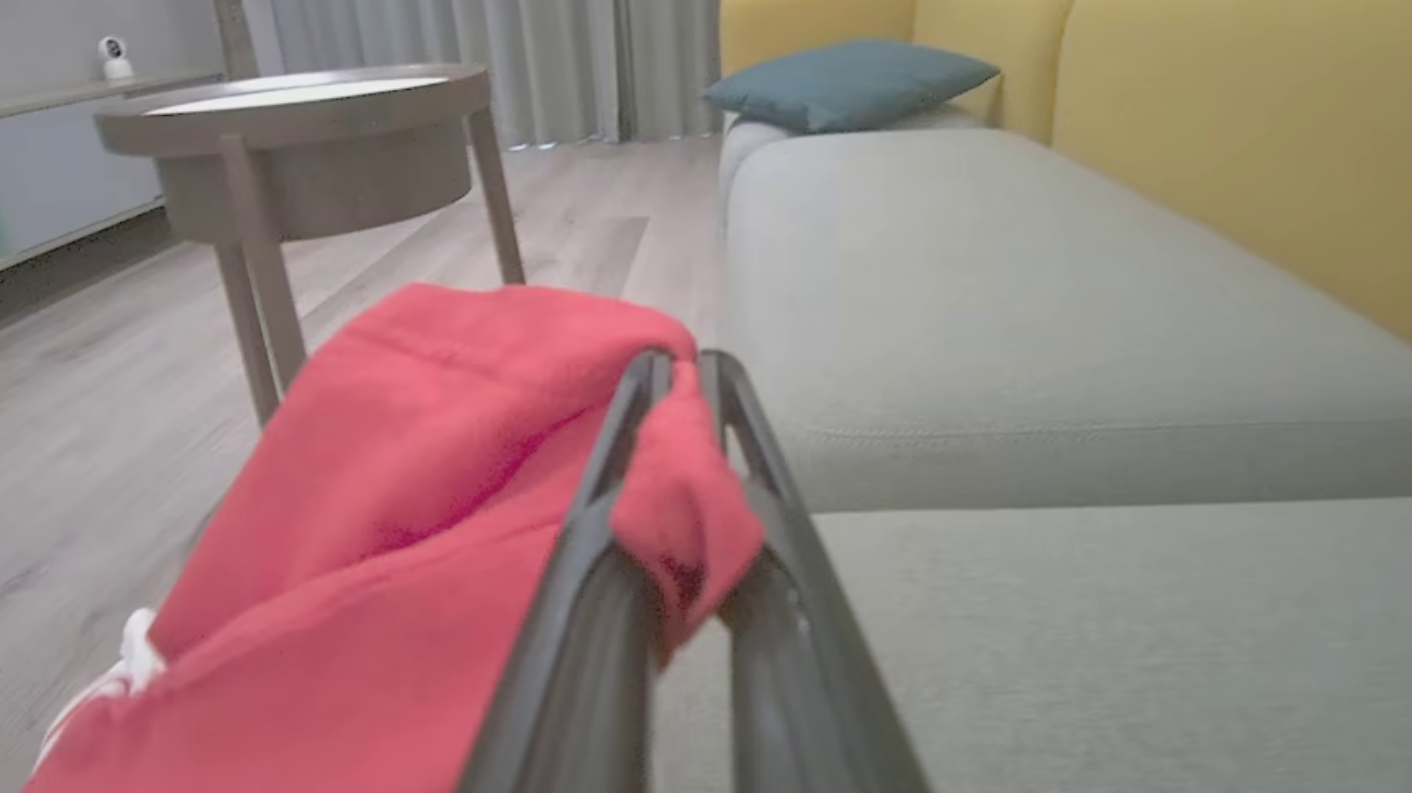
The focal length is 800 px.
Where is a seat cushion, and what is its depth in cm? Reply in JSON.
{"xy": [1014, 343], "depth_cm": 64.4}
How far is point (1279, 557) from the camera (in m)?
0.37
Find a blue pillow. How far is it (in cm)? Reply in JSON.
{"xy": [853, 86], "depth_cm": 164.6}
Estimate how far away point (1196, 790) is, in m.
0.26
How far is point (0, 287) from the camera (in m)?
2.22
